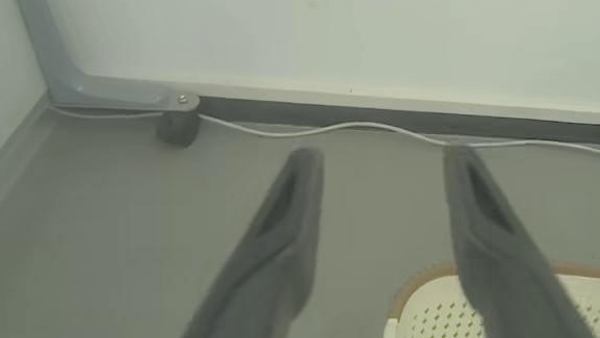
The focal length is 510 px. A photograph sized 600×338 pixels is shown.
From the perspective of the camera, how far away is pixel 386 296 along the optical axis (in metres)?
0.603

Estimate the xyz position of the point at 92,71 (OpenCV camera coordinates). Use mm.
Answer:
(-308, -149, 816)

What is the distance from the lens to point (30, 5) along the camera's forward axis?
690mm

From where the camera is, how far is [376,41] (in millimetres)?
717

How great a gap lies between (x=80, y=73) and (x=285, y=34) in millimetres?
303

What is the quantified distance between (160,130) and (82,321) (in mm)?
284

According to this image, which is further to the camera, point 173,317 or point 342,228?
point 342,228

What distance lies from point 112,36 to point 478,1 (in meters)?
0.525

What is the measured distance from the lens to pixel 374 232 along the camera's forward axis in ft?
2.211

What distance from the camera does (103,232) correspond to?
27.28 inches

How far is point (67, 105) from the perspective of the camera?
79.3 centimetres

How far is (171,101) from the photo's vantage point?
783 mm

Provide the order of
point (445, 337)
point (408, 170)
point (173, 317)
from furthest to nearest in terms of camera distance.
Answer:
point (408, 170), point (173, 317), point (445, 337)

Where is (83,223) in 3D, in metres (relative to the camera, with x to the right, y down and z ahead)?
(-0.269, 0.066, 0.705)

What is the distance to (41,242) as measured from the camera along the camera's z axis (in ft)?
2.252

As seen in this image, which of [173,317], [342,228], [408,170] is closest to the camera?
[173,317]

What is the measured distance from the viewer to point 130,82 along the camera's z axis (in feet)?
2.628

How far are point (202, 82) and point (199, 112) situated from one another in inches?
1.86

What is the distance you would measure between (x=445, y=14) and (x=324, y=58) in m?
0.190

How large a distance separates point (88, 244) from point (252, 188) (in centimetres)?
20.8

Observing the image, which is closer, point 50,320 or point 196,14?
point 50,320

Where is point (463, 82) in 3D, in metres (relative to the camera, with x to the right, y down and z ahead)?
(0.252, -0.133, 0.750)

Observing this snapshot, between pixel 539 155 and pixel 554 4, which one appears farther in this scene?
pixel 539 155
